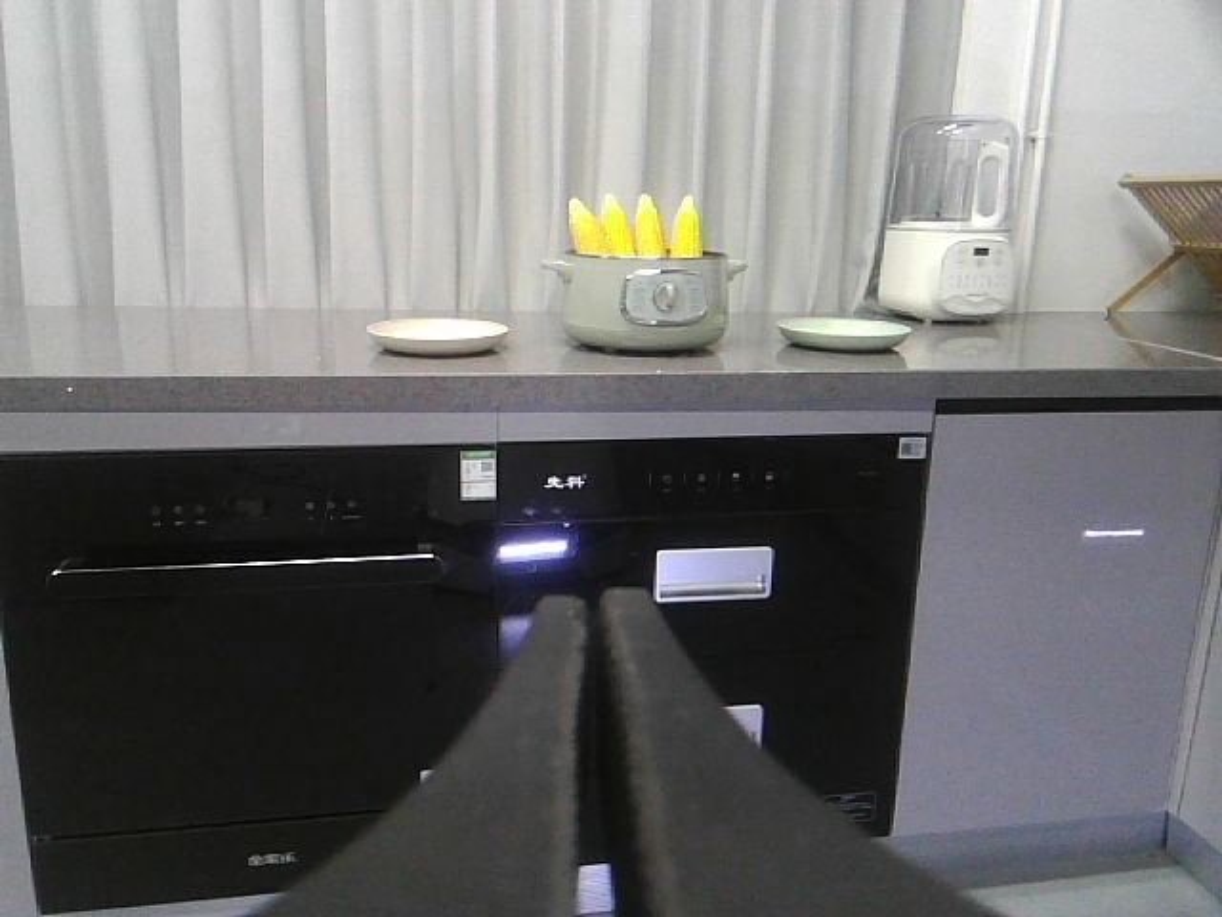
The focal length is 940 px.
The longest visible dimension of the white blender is 1.2 feet.
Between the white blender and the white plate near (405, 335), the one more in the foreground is the white plate.
